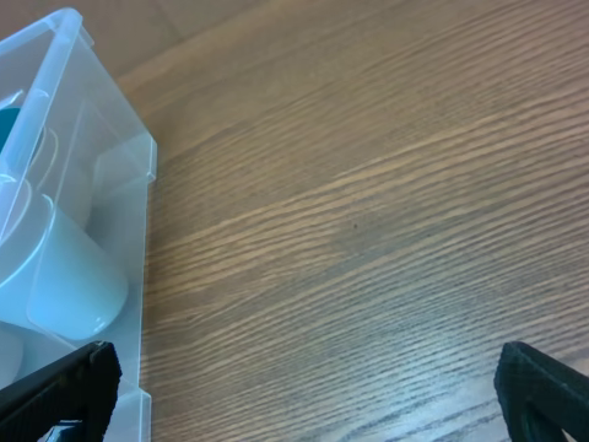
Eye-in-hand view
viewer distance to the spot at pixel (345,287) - 0.24 metres
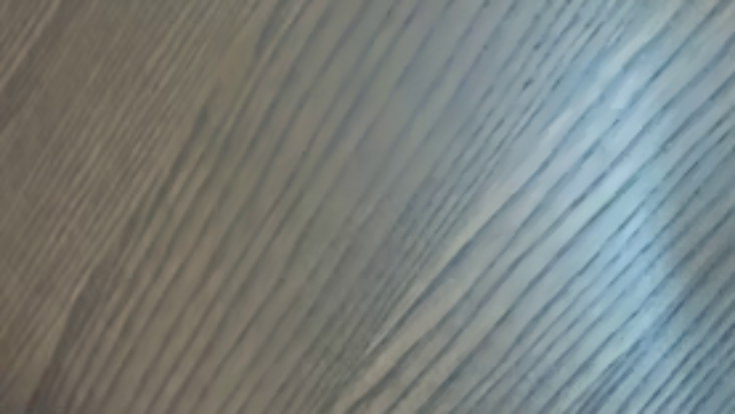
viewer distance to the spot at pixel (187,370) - 0.38 metres
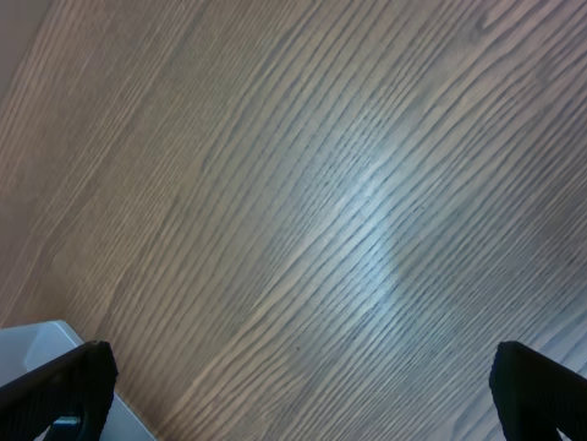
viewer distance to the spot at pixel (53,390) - 0.07 metres
